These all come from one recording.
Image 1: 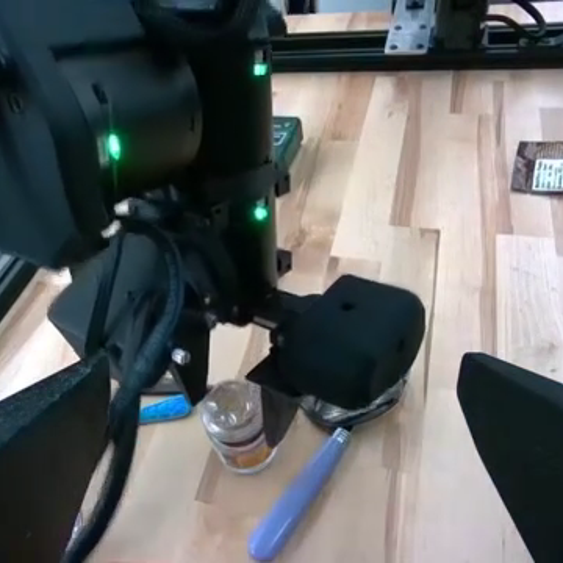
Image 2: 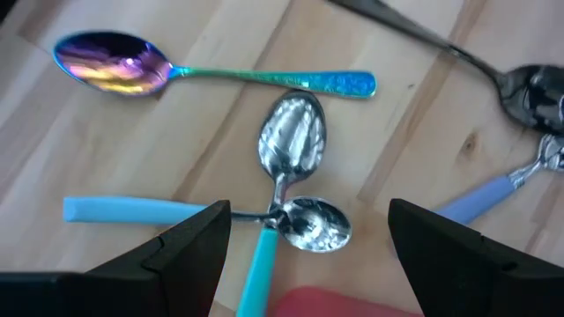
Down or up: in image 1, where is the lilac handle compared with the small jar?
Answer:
down
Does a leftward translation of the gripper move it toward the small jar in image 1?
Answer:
yes
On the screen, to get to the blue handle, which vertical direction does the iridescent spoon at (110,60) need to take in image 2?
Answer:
down
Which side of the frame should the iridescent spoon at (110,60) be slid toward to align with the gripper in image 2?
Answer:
right
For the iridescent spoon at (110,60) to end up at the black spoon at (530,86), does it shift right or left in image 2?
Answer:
right
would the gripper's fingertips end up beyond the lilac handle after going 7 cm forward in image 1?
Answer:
no
